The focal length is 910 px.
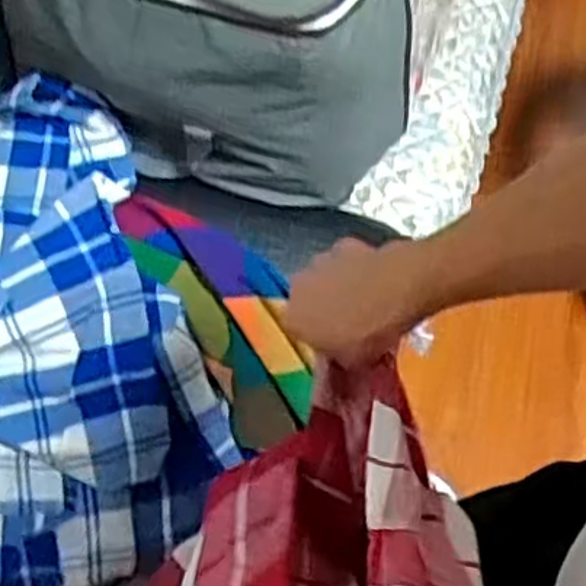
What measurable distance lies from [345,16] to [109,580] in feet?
1.888

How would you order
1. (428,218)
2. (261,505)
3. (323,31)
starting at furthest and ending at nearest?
1. (428,218)
2. (323,31)
3. (261,505)

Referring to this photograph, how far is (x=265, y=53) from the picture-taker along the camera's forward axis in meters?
0.796

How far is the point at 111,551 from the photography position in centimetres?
87.6

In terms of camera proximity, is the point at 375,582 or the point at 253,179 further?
the point at 253,179

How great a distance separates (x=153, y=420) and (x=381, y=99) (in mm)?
399

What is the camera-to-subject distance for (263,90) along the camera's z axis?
0.825 metres

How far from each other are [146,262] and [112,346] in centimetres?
9.4

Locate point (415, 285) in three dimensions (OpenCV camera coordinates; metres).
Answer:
(0.067, -0.004, 0.503)

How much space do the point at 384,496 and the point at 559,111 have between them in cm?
116.1

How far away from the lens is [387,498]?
0.480 metres

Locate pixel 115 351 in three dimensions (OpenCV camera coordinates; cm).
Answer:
(-16.6, 5.4, 84.5)

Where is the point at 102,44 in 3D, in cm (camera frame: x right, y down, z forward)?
(-17.6, -23.0, 83.4)

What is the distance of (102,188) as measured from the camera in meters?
0.887

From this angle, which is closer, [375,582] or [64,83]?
[375,582]

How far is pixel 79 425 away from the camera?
84.6 cm

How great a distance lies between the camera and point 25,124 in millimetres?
912

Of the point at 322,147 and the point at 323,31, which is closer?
the point at 323,31

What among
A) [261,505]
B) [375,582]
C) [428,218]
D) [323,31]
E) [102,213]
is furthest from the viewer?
[428,218]

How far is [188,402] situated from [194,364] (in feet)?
0.121

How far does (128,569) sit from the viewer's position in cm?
88.1

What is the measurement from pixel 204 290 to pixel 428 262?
428 mm

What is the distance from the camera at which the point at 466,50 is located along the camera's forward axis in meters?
1.218
